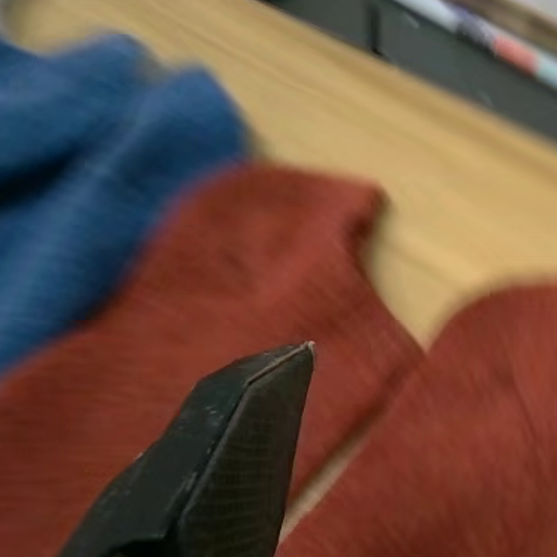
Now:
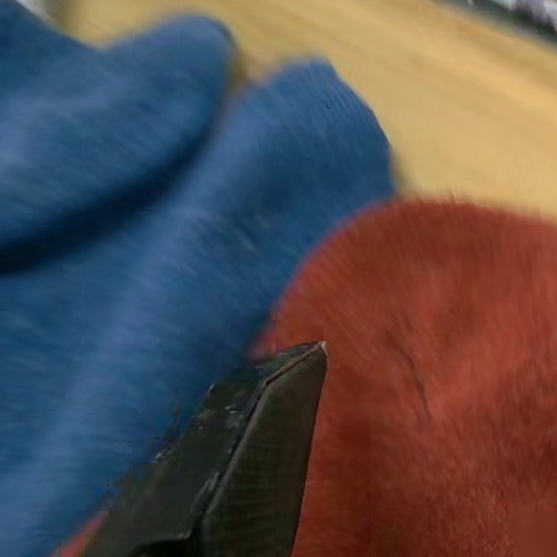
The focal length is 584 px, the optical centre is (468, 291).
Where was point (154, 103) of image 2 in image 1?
[82, 97]
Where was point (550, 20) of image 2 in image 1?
[487, 43]
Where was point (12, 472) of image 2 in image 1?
out of view
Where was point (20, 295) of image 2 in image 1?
out of view
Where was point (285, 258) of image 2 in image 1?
[168, 204]
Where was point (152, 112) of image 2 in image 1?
[80, 103]
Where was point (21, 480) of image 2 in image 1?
out of view
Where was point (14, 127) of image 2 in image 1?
out of view
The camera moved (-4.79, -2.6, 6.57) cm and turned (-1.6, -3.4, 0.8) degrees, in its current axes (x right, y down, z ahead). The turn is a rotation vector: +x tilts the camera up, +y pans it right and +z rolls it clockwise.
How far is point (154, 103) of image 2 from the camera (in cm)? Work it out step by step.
In image 1: (82, 97)
Lens distortion: too large to triangulate
Depth: about 15.2 cm
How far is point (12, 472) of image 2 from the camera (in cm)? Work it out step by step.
In image 1: out of view, so can't triangulate
Depth: about 10.8 cm
